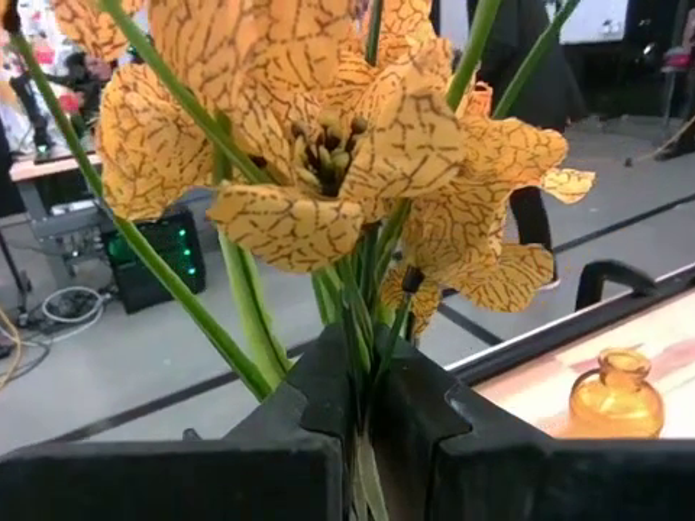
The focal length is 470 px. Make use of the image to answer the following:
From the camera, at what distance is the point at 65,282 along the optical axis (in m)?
2.64

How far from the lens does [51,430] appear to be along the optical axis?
1.78 meters

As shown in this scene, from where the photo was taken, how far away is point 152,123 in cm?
8.8

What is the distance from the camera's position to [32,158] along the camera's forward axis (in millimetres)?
2415

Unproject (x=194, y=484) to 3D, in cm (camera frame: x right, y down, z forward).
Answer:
(-1.2, 1.7, 3.5)

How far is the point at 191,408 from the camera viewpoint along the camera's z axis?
1.83 metres

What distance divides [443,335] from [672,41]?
3782mm

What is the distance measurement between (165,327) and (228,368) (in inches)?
22.02

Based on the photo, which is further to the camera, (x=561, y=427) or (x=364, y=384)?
(x=561, y=427)

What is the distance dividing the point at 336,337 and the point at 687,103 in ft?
17.55

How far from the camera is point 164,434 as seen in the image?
1.71 metres

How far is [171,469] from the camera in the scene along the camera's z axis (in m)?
0.04

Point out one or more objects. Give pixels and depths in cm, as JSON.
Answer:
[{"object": "blossoms", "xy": [339, 145], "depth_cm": 8.7}]

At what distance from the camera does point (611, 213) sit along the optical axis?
10.643 ft

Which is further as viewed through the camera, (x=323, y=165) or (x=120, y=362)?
(x=120, y=362)

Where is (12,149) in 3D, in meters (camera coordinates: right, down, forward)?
(-1.944, -0.644, 2.571)

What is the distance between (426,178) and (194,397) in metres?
2.01

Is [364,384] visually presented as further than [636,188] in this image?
No
